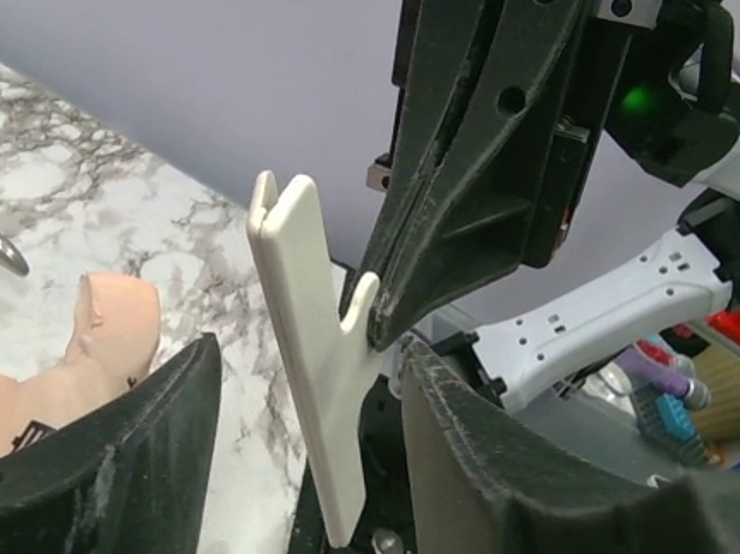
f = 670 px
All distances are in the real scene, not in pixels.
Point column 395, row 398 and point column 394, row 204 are 0.500m apart.
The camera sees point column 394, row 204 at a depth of 0.196m.
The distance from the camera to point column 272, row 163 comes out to 0.793m.
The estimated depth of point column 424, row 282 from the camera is 0.201m.
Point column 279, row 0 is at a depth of 0.692m.
